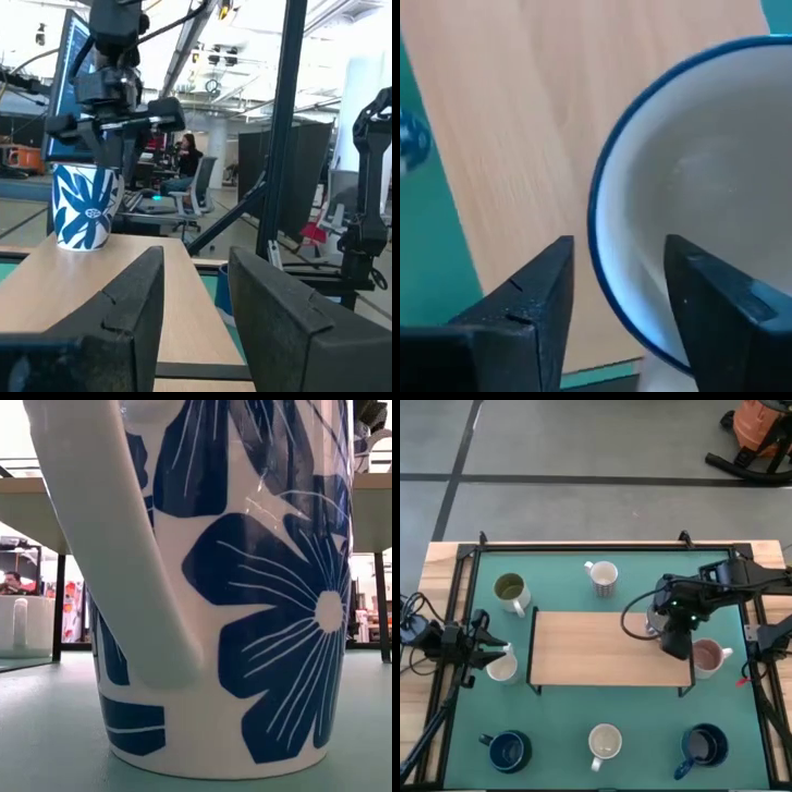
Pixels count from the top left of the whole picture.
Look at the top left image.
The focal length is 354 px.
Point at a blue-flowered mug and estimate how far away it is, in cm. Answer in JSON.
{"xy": [82, 205], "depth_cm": 42.5}
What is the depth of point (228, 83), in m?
4.55
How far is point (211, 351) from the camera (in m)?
0.23
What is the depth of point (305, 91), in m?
4.32
